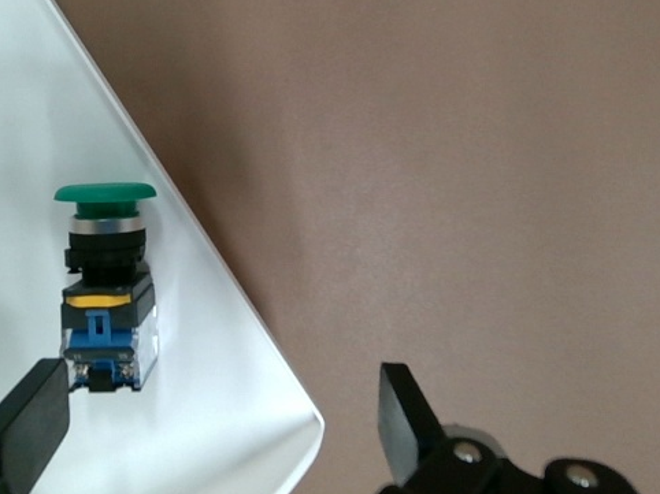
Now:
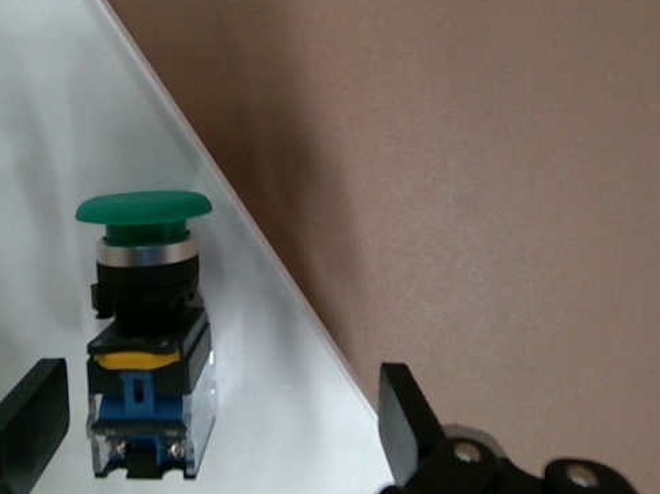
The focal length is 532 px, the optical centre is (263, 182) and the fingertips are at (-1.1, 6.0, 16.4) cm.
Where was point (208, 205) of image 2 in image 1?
[154, 192]
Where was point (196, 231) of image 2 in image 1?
[144, 212]
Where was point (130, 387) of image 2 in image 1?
[93, 323]
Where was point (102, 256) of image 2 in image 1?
[73, 227]
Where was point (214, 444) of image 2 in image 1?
[155, 375]
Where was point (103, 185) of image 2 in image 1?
[72, 178]
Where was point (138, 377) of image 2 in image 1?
[99, 314]
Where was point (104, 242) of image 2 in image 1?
[75, 217]
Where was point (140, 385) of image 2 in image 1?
[100, 320]
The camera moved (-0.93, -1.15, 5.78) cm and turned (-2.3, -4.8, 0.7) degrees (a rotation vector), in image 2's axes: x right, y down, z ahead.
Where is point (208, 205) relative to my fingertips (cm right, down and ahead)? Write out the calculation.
In image 1: (154, 192)
Lens distortion: small
Corrected for the turn = (154, 192) rotated by (2.3, 4.8, -0.7) degrees = (200, 172)
Disparity in y = 172 - 205 = -33 px
Pixels from centre = 172 - 182 = -10 px
Depth = (focal length * move down - pixels from centre * move ahead) / disparity = (532 * (-1.15) - (-10) * 5.78) / (-33) = (-611.8 - (-57.8)) / (-33) = -554 / (-33) = 16.8 cm
Right of the camera = (x - centre x) * depth / focal length = (208 - 263) * 16.8 / 532 = -1.7 cm
Down from the camera = (y - centre y) * depth / focal length = (205 - 182) * 16.8 / 532 = 0.7 cm
From the fingertips = (right, down, depth) - fingertips = (-1.7, 0.7, 16.8) - (-1.1, 6.0, 16.4) = (-0.6, -5.3, 0.4) cm
If I closed now, would that point be between the fingertips? no
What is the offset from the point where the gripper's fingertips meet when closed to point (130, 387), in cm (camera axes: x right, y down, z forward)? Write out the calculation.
In image 1: (93, 323)
Lens distortion: small
Corrected for the turn = (93, 323) rotated by (2.3, 4.8, -0.7) degrees = (144, 299)
Disparity in y = 299 - 387 = -88 px
Pixels from centre = 299 - 182 = 117 px
Depth = (focal length * move down - pixels from centre * move ahead) / disparity = (532 * (-1.15) - 117 * 5.78) / (-88) = (-611.8 - 676.26) / (-88) = -1288.06 / (-88) = 14.6 cm
Right of the camera = (x - centre x) * depth / focal length = (130 - 263) * 14.6 / 532 = -3.6 cm
Down from the camera = (y - centre y) * depth / focal length = (387 - 182) * 14.6 / 532 = 5.6 cm
From the fingertips = (right, down, depth) - fingertips = (-3.6, 5.6, 14.6) - (-1.1, 6.0, 16.4) = (-2.5, -0.4, -1.8) cm
If I closed now, would that point be between the fingertips? maybe
